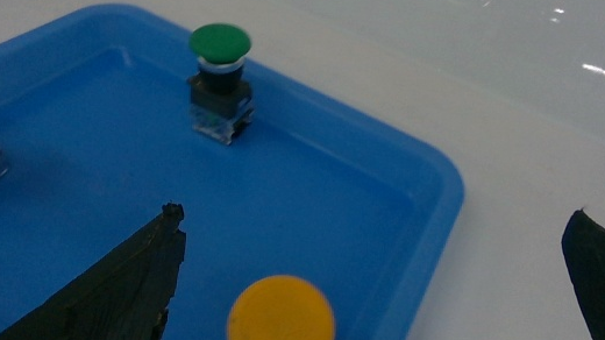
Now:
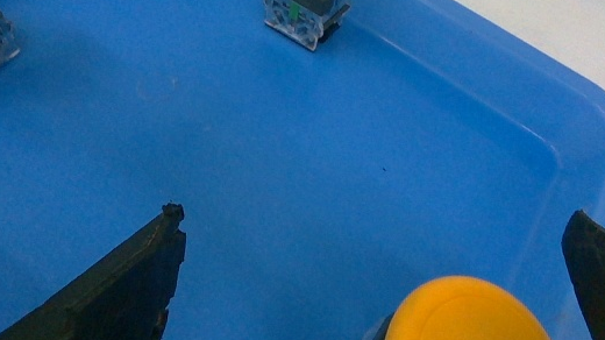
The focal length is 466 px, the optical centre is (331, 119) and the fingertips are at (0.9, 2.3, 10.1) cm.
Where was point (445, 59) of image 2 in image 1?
[329, 140]
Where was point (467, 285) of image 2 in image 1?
[281, 279]
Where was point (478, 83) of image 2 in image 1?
[356, 155]
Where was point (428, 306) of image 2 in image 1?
[255, 291]
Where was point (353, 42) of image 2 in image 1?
[260, 134]
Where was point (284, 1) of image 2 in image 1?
[203, 112]
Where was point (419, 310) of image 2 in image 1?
[249, 293]
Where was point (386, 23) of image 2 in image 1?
[284, 118]
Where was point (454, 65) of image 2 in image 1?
[336, 144]
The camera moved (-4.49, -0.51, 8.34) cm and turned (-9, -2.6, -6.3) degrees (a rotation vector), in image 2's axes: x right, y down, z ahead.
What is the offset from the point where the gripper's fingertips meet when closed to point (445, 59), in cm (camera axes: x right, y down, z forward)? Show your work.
Match in image 1: (329, 140)
Lens distortion: small
Corrected for the turn = (329, 140) rotated by (9, 2.6, 6.3) degrees = (352, 68)
Parallax in x = 352 − 445 = -93 px
Pixels from centre = 352 − 331 = 21 px
Depth = (focal length × move right − pixels from centre × move ahead) ÷ parallax = (466 × (-4.49) − 21 × 8.34) ÷ (-93) = (-2092.34 − 175.14) ÷ (-93) = -2267.48 ÷ (-93) = 24.4 cm
Right of the camera = (x − centre x) × depth ÷ focal length = (445 − 331) × 24.4 ÷ 466 = 6.0 cm
Down from the camera = (y − centre y) × depth ÷ focal length = (59 − 119) × 24.4 ÷ 466 = -3.1 cm
Offset = (right, down, depth) − fingertips = (6.0, -3.1, 24.4) − (0.9, 2.3, 10.1) = (5.1, -5.4, 14.3) cm
Would the fingertips close on that exact spot? no
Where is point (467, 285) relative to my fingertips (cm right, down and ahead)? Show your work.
Match in image 1: (281, 279)
Lens distortion: small
Corrected for the turn = (281, 279) rotated by (9, 2.6, 6.3) degrees = (291, 195)
Parallax in x = 291 − 467 = -176 px
Pixels from centre = 291 − 331 = -40 px
Depth = (focal length × move right − pixels from centre × move ahead) ÷ parallax = (466 × (-4.49) − (-40) × 8.34) ÷ (-176) = (-2092.34 − (-333.6)) ÷ (-176) = -1758.74 ÷ (-176) = 10.0 cm
Right of the camera = (x − centre x) × depth ÷ focal length = (467 − 331) × 10.0 ÷ 466 = 2.9 cm
Down from the camera = (y − centre y) × depth ÷ focal length = (285 − 119) × 10.0 ÷ 466 = 3.6 cm
Offset = (right, down, depth) − fingertips = (2.9, 3.6, 10.0) − (0.9, 2.3, 10.1) = (2.0, 1.3, -0.1) cm
Would the fingertips close on that exact spot? maybe
